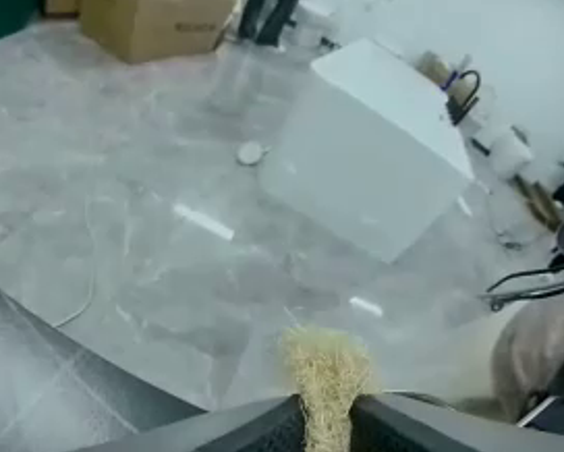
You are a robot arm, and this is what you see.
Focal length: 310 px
Pick the farther one: the scrubber @ 322,419 or point 324,38. Tell me briefly. It would be point 324,38.
Say how far point 498,243 is from the scrubber @ 322,419. Tell me briefly. It's about 2.64 metres.
What is the depth value of point 285,54? Tell me briefly. I'd estimate 2.78 metres.
please estimate depth for point 384,198
Tell me briefly. Looks like 1.28 metres.
Say which is more distant from the camera: point 498,243 or point 160,166. Tell me briefly. The more distant is point 498,243.
